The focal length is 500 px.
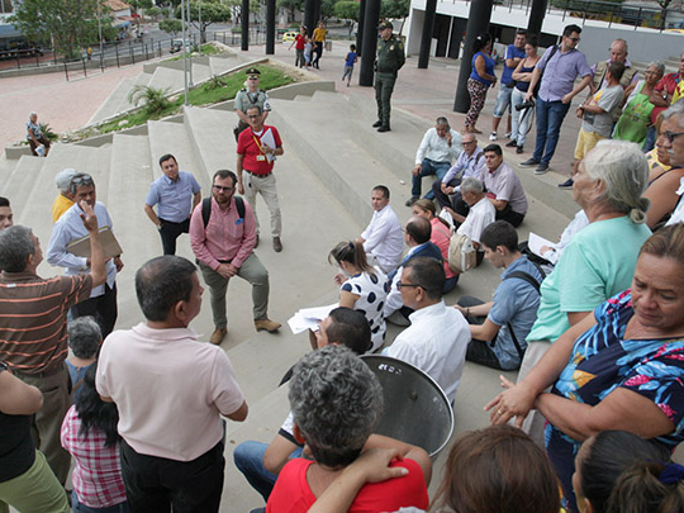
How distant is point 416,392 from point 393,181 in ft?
20.4

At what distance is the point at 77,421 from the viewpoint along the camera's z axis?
2.42m

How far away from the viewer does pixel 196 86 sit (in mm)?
16330

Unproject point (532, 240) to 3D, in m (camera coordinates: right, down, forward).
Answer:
(1.46, -0.13, 3.91)

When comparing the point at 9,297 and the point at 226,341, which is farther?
the point at 226,341

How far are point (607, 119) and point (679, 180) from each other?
3.94 meters

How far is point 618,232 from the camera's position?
82.5 inches

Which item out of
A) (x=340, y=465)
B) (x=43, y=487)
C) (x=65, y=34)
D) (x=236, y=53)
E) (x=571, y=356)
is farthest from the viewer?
(x=65, y=34)

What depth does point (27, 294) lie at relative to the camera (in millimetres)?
2871

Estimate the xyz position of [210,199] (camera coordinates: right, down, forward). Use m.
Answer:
(-1.28, -0.56, 4.82)

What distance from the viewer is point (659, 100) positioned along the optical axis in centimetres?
556

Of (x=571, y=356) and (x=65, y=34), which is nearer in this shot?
(x=571, y=356)

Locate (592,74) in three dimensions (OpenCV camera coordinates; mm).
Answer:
(3279, -2399, 6743)

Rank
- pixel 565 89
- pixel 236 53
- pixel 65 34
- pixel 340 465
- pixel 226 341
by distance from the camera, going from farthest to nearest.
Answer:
1. pixel 65 34
2. pixel 236 53
3. pixel 565 89
4. pixel 226 341
5. pixel 340 465

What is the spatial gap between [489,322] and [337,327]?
137 centimetres

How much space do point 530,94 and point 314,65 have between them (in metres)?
11.7

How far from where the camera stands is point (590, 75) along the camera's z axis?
673 cm

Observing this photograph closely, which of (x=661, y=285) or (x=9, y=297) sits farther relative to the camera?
(x=9, y=297)

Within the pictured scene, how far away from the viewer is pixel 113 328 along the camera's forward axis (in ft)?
17.1

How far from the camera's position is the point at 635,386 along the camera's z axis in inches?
65.2

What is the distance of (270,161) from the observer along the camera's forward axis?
6792 millimetres

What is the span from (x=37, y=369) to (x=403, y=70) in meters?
15.9

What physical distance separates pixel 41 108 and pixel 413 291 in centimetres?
2231
